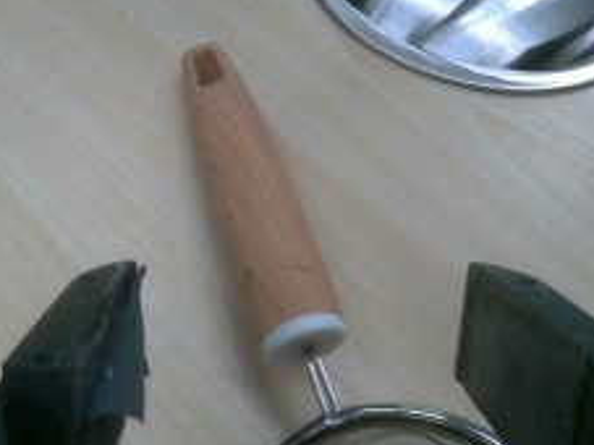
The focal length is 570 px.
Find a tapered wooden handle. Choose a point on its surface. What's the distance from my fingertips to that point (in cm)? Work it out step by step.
Where the fingertips would meet: at (292, 294), depth: about 11.2 cm
Tapered wooden handle: at (289, 294), depth: about 13.2 cm
Forward = object depth - fingertip depth = 13.2 - 11.2 = 2.0 cm
Right of the fingertips: about 0.1 cm
Down from the fingertips: about 0.1 cm
Straight-line distance = sqrt(forward^2 + right^2 + down^2) = sqrt(2.0^2 + 0.1^2 + 0.1^2) = 2.0 cm
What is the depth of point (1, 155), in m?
0.181
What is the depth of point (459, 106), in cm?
21.0
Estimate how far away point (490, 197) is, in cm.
18.7
